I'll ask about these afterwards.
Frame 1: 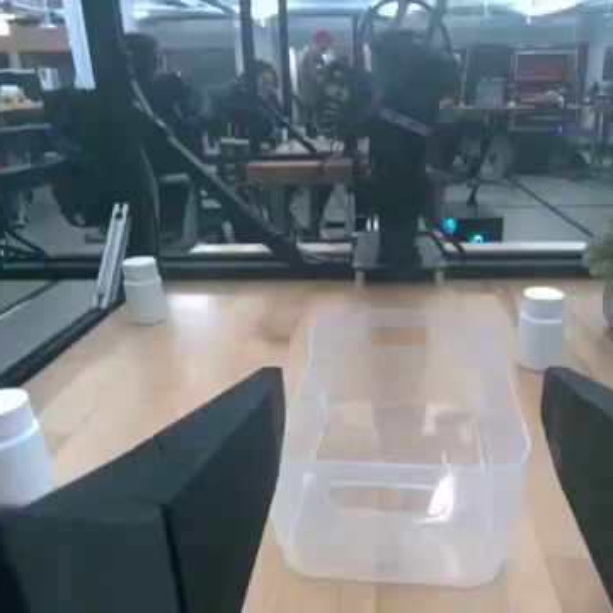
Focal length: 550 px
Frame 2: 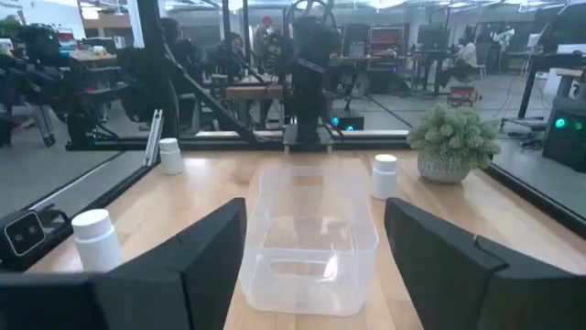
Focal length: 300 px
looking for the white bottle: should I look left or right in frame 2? left
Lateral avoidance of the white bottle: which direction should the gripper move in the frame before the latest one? right
